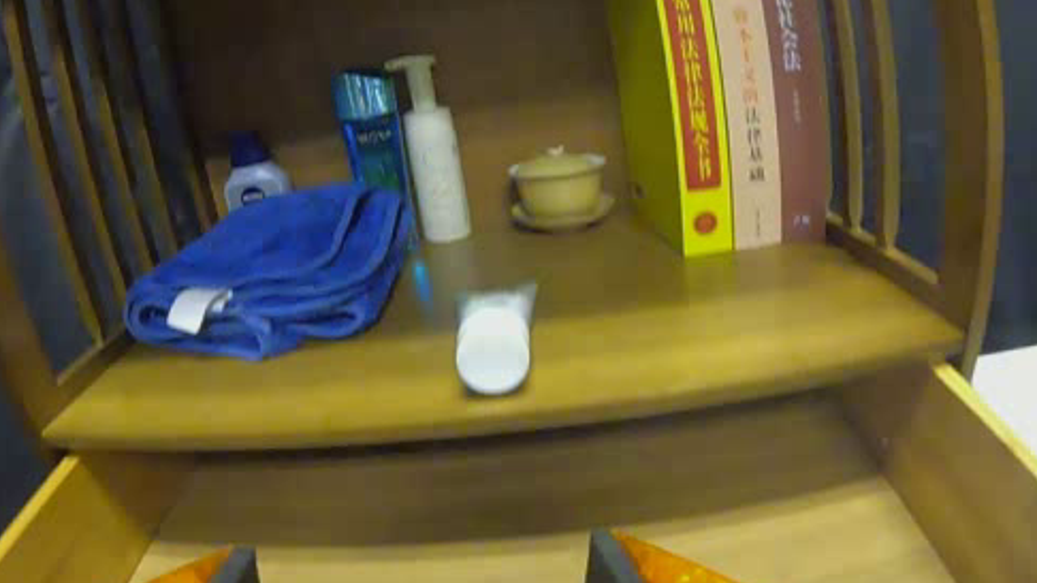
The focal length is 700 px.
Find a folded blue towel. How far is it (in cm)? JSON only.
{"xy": [272, 272], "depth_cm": 44.6}
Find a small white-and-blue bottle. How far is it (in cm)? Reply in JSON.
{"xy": [254, 169], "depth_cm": 62.4}
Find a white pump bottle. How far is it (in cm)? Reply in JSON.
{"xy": [434, 150], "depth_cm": 59.9}
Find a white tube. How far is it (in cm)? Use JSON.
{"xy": [498, 336], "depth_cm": 34.6}
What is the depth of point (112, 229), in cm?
49.6
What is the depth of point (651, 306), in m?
0.42
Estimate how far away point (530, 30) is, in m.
0.59
